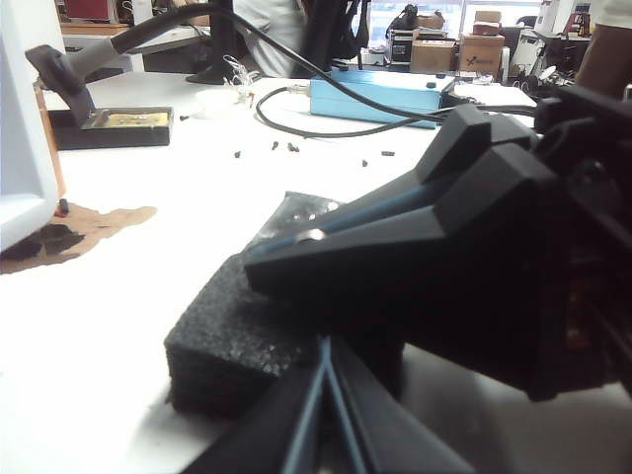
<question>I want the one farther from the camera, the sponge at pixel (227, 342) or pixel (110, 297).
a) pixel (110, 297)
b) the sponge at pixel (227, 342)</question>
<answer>a) pixel (110, 297)</answer>
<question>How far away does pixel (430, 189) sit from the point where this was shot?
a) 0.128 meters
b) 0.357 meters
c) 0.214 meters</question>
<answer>a) 0.128 meters</answer>
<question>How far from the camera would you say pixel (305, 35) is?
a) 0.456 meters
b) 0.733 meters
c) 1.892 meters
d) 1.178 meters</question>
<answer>c) 1.892 meters</answer>
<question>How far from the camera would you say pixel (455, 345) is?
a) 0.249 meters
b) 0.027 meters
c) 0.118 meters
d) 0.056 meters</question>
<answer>c) 0.118 meters</answer>
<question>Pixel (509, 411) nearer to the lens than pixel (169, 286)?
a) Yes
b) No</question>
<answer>a) Yes</answer>
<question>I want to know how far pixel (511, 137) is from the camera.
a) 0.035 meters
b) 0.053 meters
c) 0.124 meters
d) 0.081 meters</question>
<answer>c) 0.124 meters</answer>
